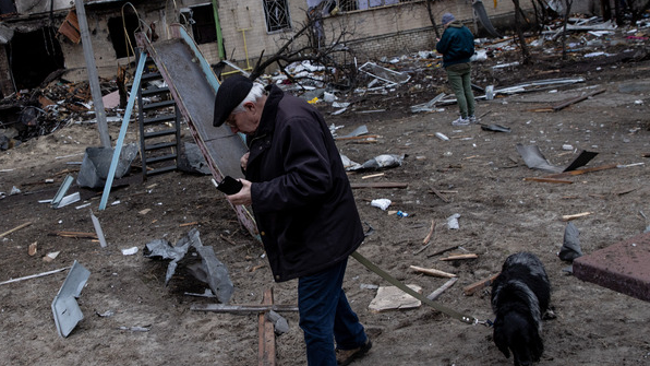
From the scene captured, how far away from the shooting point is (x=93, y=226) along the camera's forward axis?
709cm

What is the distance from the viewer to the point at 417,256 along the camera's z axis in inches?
216

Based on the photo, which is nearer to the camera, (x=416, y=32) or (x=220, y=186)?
(x=220, y=186)

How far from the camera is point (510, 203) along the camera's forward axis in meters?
6.50

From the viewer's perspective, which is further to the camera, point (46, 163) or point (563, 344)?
point (46, 163)

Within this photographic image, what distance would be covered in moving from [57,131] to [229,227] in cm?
1067

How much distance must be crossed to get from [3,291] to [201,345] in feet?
8.12

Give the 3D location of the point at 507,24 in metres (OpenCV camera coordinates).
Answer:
(8.43, -7.38, 28.08)

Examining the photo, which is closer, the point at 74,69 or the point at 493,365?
the point at 493,365

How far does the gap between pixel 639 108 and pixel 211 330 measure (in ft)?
28.7

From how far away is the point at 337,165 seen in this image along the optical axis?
10.4 ft

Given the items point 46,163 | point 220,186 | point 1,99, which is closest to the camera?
point 220,186

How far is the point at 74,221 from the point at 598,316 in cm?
599

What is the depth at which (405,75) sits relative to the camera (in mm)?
18308

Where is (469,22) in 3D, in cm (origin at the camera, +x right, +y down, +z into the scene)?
(662, -743, 2769)

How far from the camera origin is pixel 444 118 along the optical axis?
11.6 metres

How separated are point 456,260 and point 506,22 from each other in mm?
25278

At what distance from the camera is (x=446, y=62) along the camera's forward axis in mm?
10865

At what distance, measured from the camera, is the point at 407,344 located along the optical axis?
160 inches

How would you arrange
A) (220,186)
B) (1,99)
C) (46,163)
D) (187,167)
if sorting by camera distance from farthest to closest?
1. (1,99)
2. (46,163)
3. (187,167)
4. (220,186)

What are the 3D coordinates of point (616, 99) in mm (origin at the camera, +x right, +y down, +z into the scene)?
(5281, -1530, 11311)

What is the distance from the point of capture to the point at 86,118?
18203 mm

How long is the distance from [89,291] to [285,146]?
3222 millimetres
